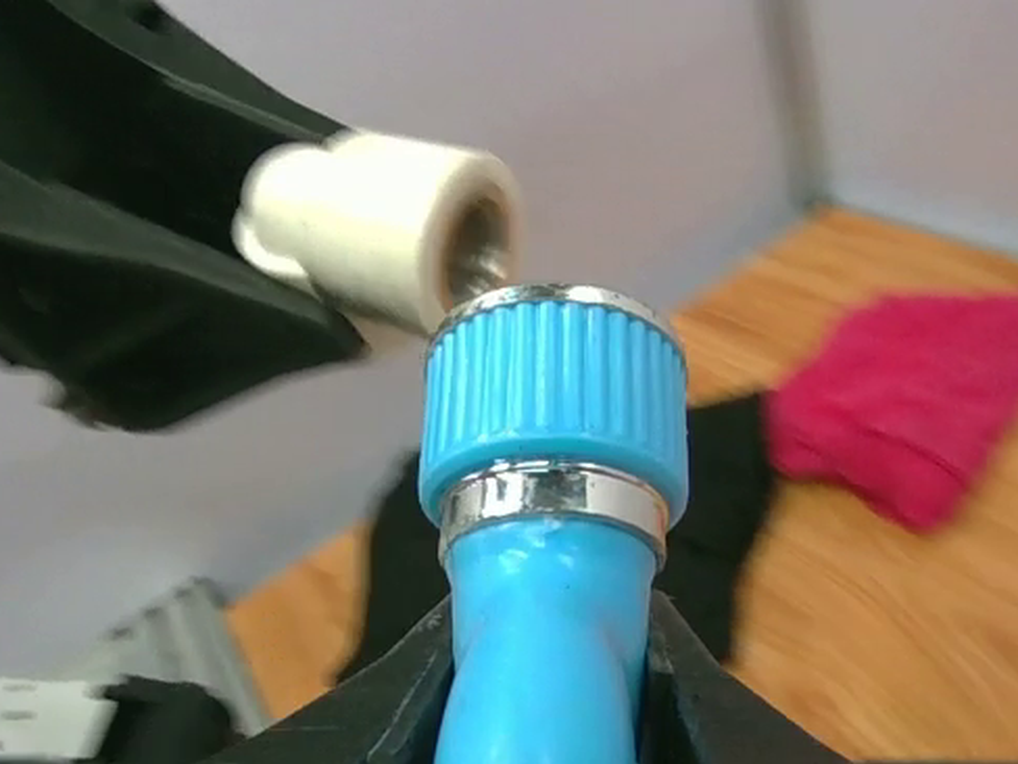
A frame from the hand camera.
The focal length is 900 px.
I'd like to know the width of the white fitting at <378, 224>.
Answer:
~3.4 centimeters
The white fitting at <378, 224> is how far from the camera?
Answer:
~16.1 centimeters
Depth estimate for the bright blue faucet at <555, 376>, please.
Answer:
~11.2 centimeters
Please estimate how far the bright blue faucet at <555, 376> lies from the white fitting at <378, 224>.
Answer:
~6.9 centimeters
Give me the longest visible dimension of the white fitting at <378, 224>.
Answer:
~5.6 centimeters
